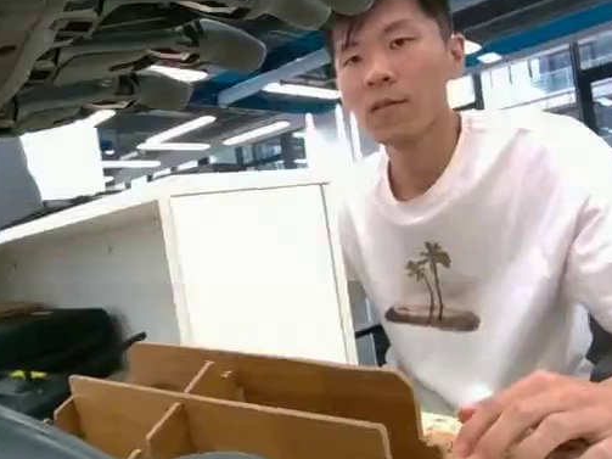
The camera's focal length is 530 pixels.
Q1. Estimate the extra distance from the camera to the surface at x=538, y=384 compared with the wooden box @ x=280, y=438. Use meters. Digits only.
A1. 0.194

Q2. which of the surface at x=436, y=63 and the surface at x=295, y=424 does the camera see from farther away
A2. surface at x=436, y=63

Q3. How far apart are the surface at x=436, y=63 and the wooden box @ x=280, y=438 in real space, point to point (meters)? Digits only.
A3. 0.556

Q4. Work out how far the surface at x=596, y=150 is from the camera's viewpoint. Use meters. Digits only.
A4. 0.634

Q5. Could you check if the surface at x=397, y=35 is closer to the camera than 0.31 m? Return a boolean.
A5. False

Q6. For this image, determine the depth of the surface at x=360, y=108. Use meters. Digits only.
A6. 0.653

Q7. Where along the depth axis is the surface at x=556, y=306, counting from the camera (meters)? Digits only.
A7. 0.657

